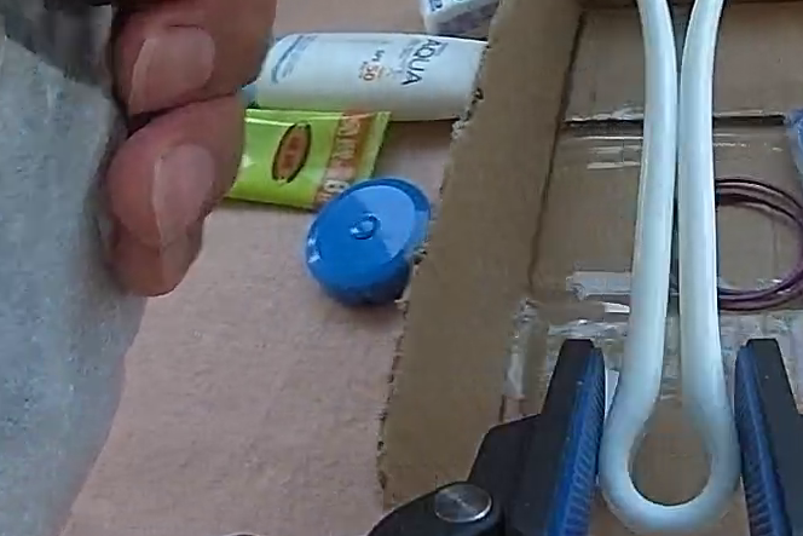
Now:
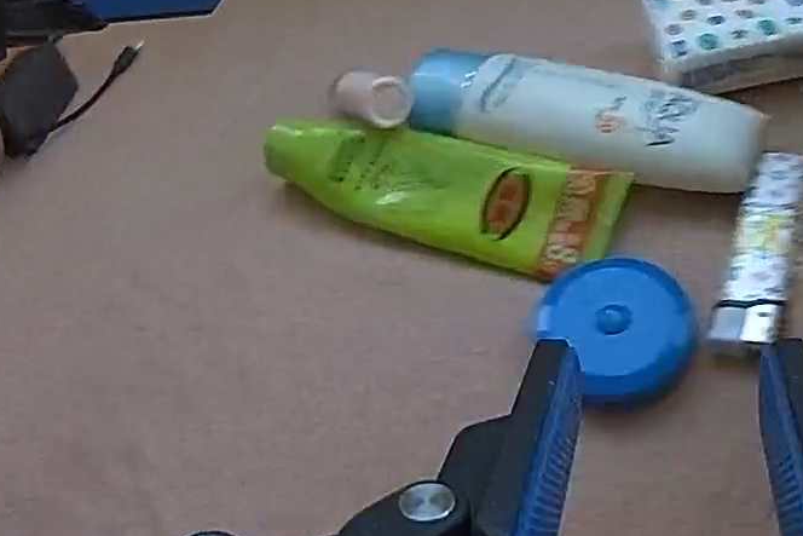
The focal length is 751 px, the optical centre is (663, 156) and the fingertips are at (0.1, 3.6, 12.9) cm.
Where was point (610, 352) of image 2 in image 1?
[359, 253]
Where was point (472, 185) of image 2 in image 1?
[265, 143]
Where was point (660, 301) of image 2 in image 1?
[405, 208]
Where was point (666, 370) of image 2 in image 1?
[406, 262]
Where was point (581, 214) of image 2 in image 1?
[350, 152]
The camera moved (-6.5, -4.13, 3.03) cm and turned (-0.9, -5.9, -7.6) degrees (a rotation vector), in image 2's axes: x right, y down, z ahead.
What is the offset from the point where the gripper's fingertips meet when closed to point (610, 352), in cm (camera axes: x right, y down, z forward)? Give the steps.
In image 1: (359, 253)
Lens distortion: too large to triangulate
Estimated depth ~ 21.7 cm
Right of the camera ~ -1.6 cm
Down from the camera ~ 5.8 cm
From the fingertips = (right, down, depth) - fingertips = (-1.6, 5.8, 21.7) - (0.1, 3.6, 12.9) = (-1.7, 2.2, 8.8) cm
Between the fingers? no
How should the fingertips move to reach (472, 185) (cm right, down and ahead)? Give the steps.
In image 1: (265, 143)
Lens distortion: too large to triangulate
Estimated depth ~ 26.9 cm
Right of the camera ~ -7.0 cm
Down from the camera ~ 1.1 cm
From the fingertips = (right, down, depth) - fingertips = (-7.0, 1.1, 26.9) - (0.1, 3.6, 12.9) = (-7.1, -2.5, 14.0) cm
Between the fingers? no
